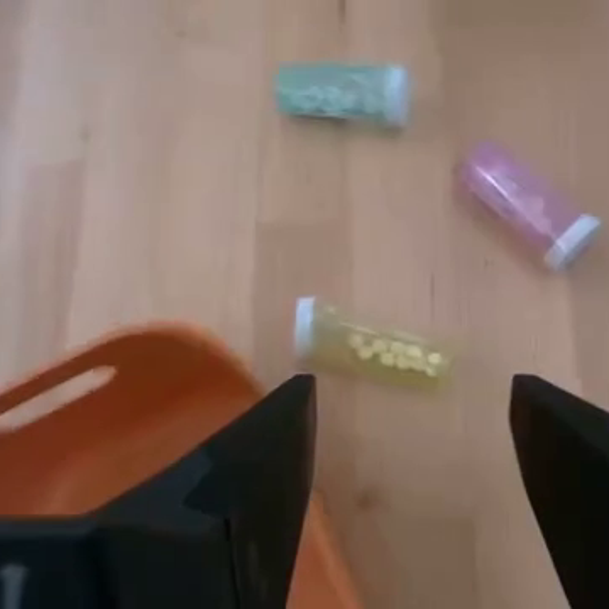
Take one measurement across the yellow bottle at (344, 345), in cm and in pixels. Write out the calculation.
Actual size ≈ 6.6 cm
Endpoints: (294, 326), (438, 381)
Size in the image = √((438 - 294)² + (381 - 326)²) = 154 px
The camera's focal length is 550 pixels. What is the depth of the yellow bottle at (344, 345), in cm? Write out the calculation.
Depth = focal length · actual size / size in the image = 550 · 6.6 / 154 = 23.6 cm
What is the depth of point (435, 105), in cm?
25.6
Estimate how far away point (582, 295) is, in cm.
23.1
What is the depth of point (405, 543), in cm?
22.1
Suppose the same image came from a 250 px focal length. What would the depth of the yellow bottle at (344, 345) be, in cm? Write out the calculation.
Depth = focal length · actual size / size in the image = 250 · 6.6 / 154 = 10.7 cm
